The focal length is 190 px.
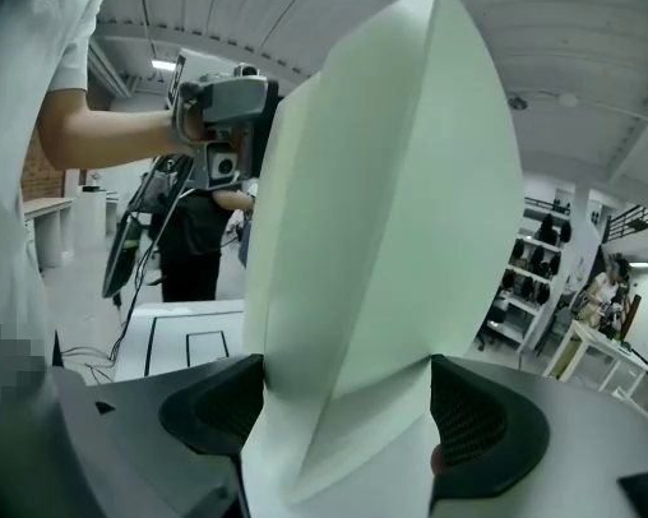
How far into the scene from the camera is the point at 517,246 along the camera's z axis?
173.6 cm

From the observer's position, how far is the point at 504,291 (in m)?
1.903

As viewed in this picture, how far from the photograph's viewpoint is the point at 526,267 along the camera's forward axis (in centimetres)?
170.9

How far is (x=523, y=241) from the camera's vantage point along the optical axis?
5.487ft
